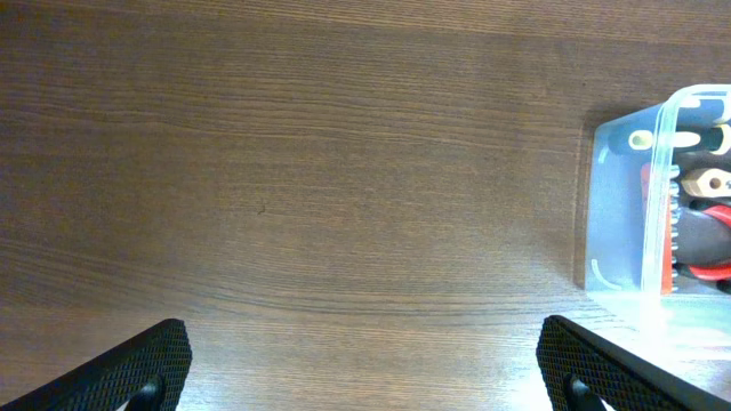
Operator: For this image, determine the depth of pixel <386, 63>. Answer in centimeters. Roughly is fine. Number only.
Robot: 34
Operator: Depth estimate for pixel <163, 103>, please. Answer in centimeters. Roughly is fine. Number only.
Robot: 34
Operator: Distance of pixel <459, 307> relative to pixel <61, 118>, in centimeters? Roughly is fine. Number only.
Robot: 41
